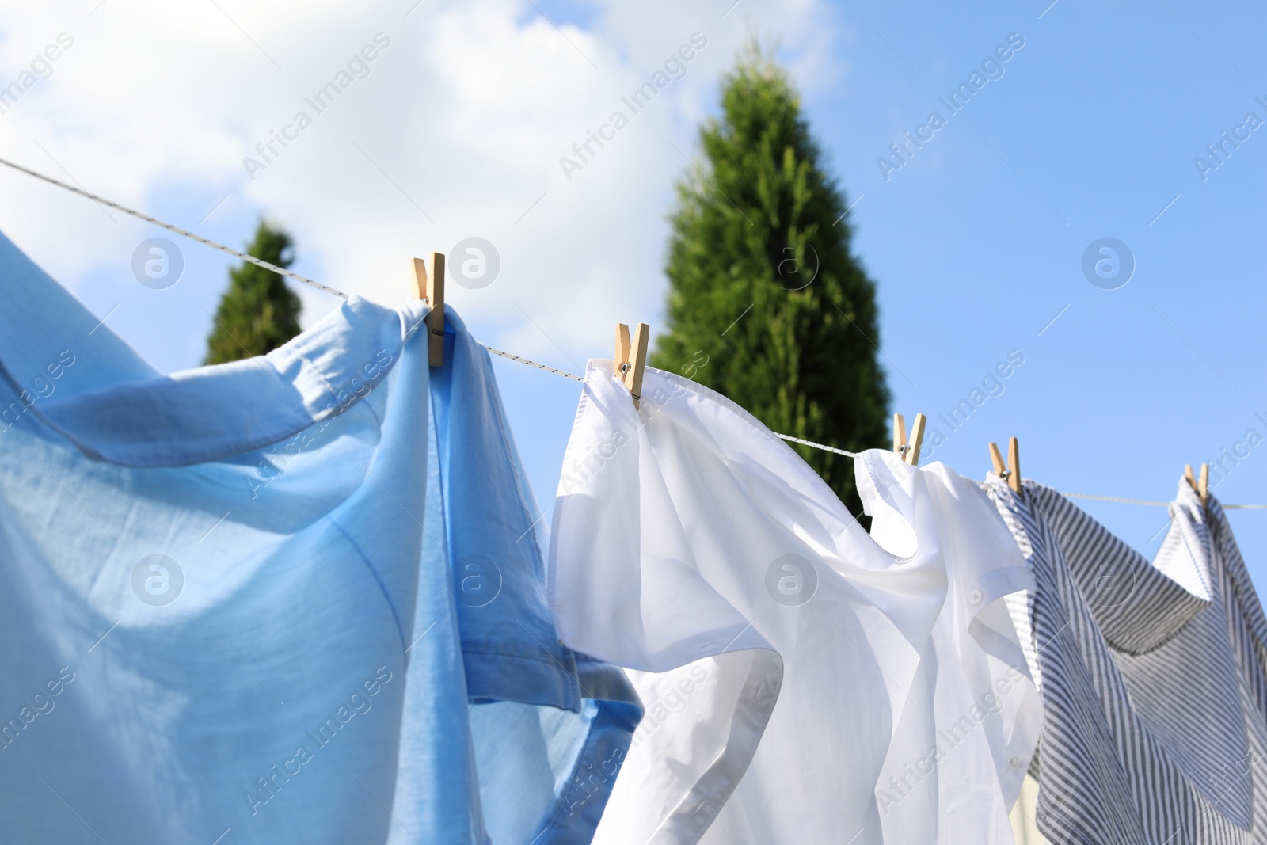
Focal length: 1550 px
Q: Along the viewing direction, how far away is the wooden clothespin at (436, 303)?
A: 97.0 cm.
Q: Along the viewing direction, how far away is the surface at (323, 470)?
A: 91.3 cm.
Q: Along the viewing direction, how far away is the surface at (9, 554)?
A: 83.0 cm.
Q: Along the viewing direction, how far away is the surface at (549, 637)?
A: 91.5 cm.
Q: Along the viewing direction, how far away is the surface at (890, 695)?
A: 106.4 cm.
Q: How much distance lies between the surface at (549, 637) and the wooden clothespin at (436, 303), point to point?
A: 22.1 cm.
